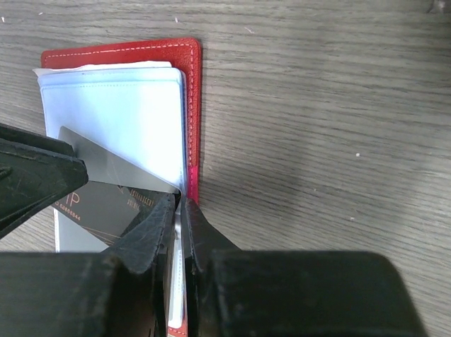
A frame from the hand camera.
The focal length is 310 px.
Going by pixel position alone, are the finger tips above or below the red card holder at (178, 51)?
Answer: Below.
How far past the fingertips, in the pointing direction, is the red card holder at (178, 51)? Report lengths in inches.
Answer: About 1.9in.
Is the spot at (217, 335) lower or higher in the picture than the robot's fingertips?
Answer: Lower.
